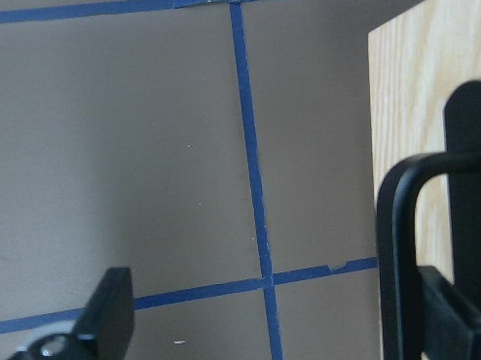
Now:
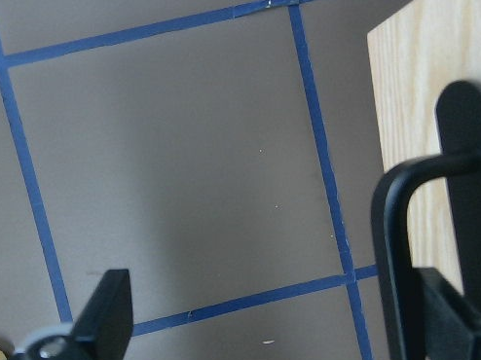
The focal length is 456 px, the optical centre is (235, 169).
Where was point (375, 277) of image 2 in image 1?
[293, 283]
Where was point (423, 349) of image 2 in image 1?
on the gripper
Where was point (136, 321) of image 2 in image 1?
[42, 312]
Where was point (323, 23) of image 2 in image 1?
[263, 25]
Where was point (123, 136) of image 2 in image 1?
[45, 117]
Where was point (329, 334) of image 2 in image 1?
[242, 338]
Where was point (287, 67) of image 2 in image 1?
[223, 64]
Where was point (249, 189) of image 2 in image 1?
[174, 184]
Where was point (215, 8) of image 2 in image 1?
out of view
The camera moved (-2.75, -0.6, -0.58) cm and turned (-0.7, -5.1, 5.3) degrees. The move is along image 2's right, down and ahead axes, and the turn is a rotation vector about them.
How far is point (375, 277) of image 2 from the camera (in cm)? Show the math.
Same point in image 1: (293, 283)
Lens distortion: small
Corrected for the turn = (293, 283) rotated by (0.7, 5.1, -5.3) degrees = (345, 271)
Shift in x = 345 - 375 = -30 px
Pixels from centre = 345 - 235 = 110 px
Depth = (focal length * move right - pixels from centre * move ahead) / shift = (456 * (-2.75) - 110 * (-0.58)) / (-30) = (-1254 - (-63.8)) / (-30) = -1190.2 / (-30) = 39.7 cm
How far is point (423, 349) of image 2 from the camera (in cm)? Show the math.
Same point in image 1: it moves with the camera, so can't triangulate
Estimated depth: about 13.2 cm
